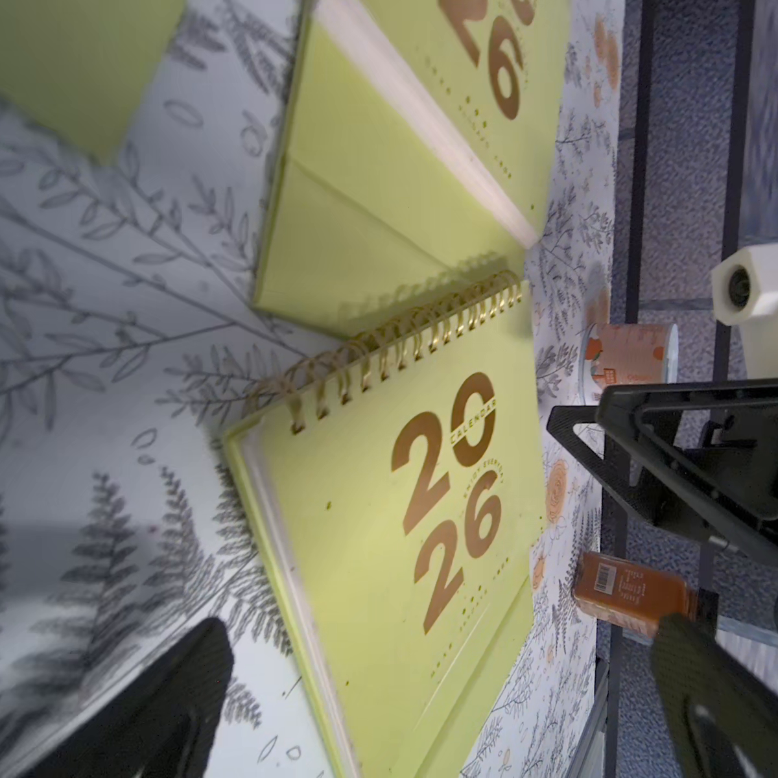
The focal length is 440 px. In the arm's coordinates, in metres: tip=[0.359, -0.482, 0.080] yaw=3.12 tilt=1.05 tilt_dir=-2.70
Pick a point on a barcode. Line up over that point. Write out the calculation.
Barcode: at (605, 579)
Where the gripper would land: (310, 582)
Gap right in the picture ≈ 0.302 m
Gap up in the picture ≈ -0.121 m
Picture right, in the arm's axes = (cos(yaw), sin(yaw)) = (cos(3.12), sin(3.12)) = (-1.000, 0.022)
Picture up, in the arm's axes = (-sin(yaw), cos(yaw)) = (-0.022, -1.000)
Move = gap right × picture right + gap up × picture up = 0.302 × (-1.000, 0.022) + (-0.121) × (-0.022, -1.000) = (-0.299, 0.128) m
Target = tip + move = (0.359, -0.482) + (-0.299, 0.128) = (0.060, -0.354) m
Length of the move = √((-0.299)² + 0.128²) = 0.325 m
Lined up before moving (within 0.02 m)? 0.325 ≥ 0.02, so no
